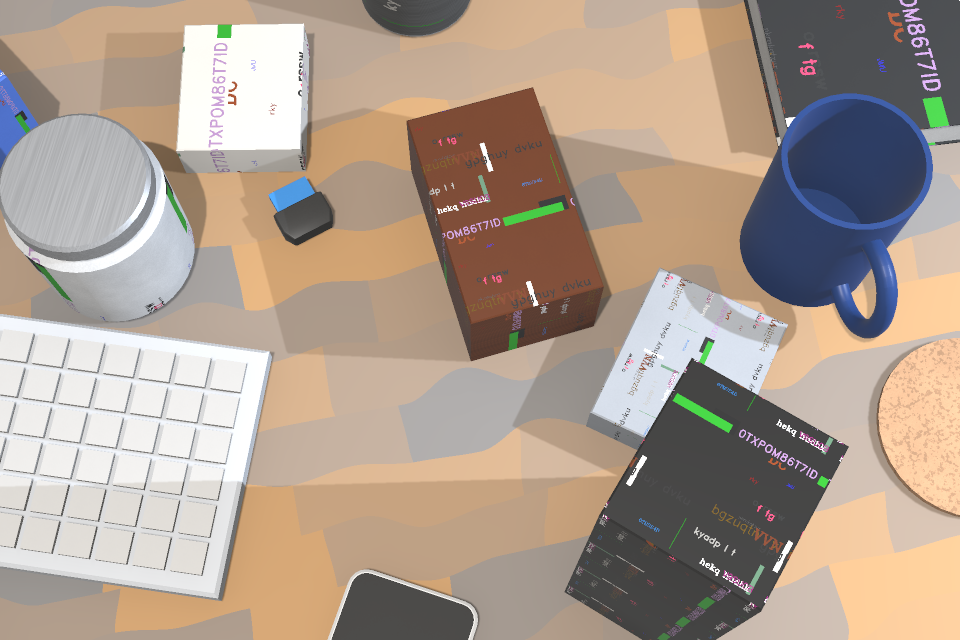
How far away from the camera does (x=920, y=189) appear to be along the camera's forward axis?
0.635 m

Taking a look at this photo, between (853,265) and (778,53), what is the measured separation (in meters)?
0.148

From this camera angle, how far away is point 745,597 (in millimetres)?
472

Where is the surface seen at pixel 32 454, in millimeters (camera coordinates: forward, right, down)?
(676, -228, 68)

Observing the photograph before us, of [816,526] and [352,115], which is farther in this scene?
[352,115]

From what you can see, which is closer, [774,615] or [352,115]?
[774,615]

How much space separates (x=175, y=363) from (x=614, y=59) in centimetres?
30.5

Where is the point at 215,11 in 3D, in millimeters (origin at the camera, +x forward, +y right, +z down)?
(783, -156, -182)

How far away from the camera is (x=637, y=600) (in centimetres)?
58.1

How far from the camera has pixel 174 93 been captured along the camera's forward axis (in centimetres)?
76.4

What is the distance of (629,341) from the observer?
0.685m

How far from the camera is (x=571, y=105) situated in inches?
30.04

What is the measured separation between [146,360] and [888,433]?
1.278ft

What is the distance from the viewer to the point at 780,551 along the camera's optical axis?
18.80 inches

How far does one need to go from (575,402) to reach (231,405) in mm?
180

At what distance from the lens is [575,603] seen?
2.194 ft
